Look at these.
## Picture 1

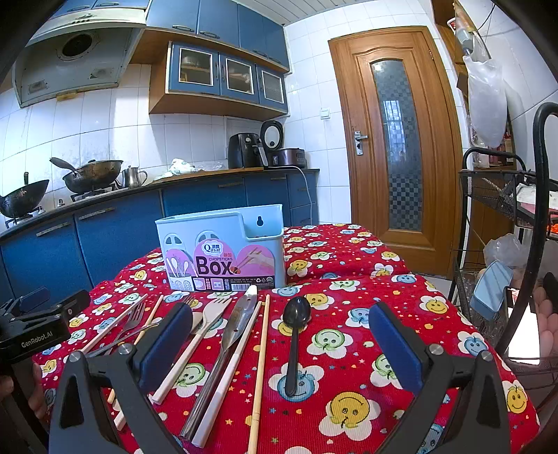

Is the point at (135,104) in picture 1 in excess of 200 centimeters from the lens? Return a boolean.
False
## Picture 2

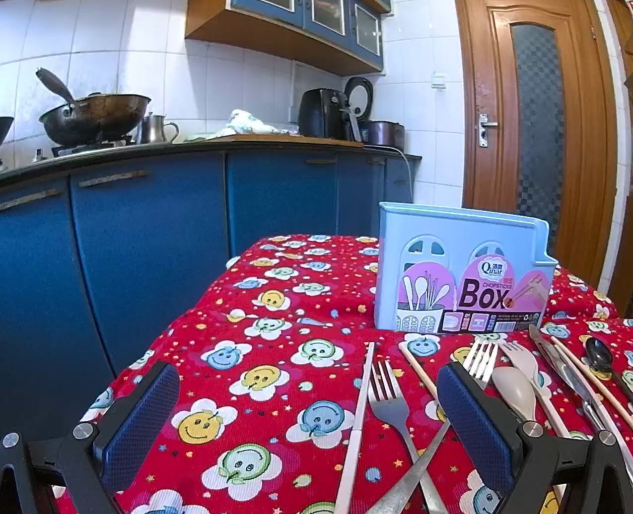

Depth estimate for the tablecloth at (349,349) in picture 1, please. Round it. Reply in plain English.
The photo places the tablecloth at (349,349) in picture 1 at a depth of 16 centimeters.
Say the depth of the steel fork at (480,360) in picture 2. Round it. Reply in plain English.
From where the picture was taken, the steel fork at (480,360) in picture 2 is about 21 centimeters away.
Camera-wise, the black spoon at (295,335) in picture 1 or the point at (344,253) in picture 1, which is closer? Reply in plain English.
Of the two, the black spoon at (295,335) in picture 1 and the point at (344,253) in picture 1, the one nearest the camera is the black spoon at (295,335) in picture 1.
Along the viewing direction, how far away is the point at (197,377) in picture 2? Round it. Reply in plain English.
The estimated depth of the point at (197,377) in picture 2 from the camera is 20 centimeters.
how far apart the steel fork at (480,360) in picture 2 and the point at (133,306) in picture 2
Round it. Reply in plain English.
As the crow flies, the steel fork at (480,360) in picture 2 to the point at (133,306) in picture 2 is 66 centimeters.
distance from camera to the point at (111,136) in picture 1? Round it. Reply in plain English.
The point at (111,136) in picture 1 appears at a camera distance of 86 centimeters.
